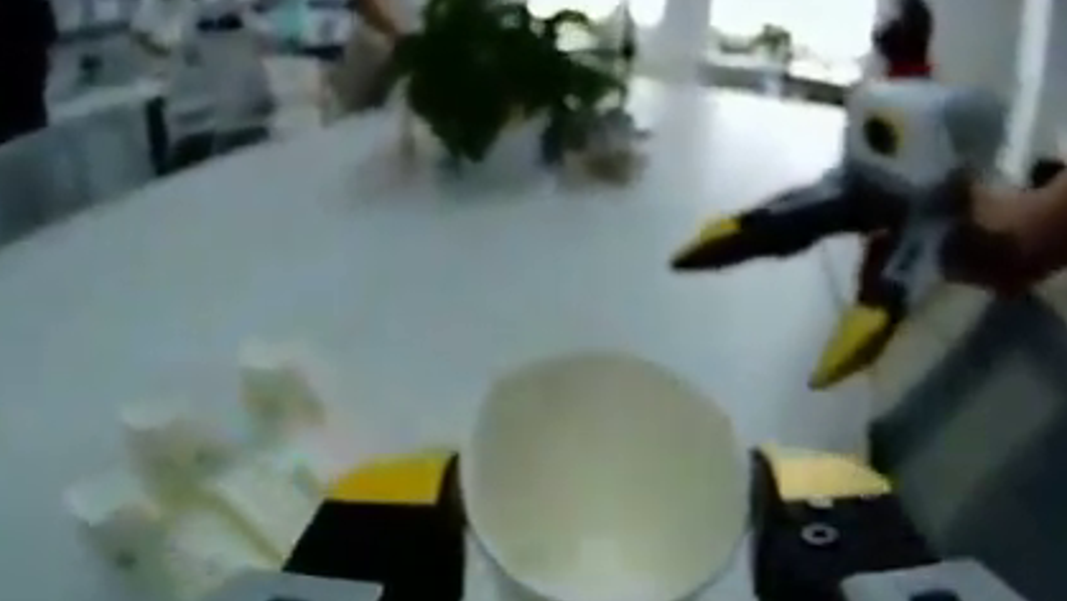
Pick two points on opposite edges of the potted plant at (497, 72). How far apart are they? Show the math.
True size ≈ 29.7 cm
Edges: (426, 127), (576, 13)
Size in pixels = sqrt((576 - 426)^2 + (127 - 13)^2) = 188 px
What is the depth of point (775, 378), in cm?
43.2
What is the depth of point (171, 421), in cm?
22.4
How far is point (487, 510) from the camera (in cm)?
9.5
